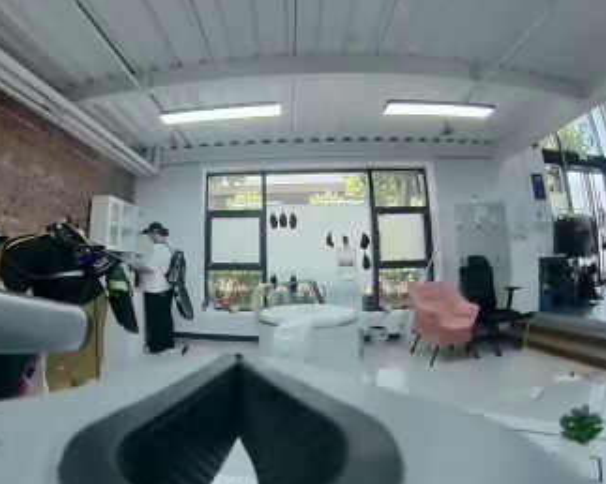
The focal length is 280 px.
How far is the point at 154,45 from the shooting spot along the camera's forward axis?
1.820 metres

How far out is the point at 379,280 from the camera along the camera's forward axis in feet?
14.321

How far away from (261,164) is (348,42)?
2485 mm

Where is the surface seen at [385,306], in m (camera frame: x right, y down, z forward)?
(1.266, 0.982, 4.330)

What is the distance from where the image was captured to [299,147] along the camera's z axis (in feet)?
13.420

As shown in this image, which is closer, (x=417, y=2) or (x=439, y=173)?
(x=417, y=2)

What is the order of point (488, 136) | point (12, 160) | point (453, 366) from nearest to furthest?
point (12, 160) → point (453, 366) → point (488, 136)

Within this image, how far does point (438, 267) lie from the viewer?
4.197 m

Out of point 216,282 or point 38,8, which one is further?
point 216,282

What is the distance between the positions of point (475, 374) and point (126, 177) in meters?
4.991

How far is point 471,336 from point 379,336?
1.188 metres

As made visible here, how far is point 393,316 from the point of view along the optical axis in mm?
3917

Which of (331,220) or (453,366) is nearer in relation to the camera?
(453,366)

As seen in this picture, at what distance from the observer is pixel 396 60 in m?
2.248

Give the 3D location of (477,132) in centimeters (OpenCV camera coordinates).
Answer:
(260.4, -153.6, 380.4)

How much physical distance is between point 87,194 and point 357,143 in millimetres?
3779

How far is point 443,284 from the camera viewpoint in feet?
11.660

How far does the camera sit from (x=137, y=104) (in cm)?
258.1

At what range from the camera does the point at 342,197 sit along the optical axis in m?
4.451

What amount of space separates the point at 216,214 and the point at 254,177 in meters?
0.857

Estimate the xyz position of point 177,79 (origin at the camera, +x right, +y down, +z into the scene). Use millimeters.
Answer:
(-1077, -1458, 2121)

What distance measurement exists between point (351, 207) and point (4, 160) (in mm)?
4363

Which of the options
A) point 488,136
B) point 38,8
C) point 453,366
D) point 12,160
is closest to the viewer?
point 38,8
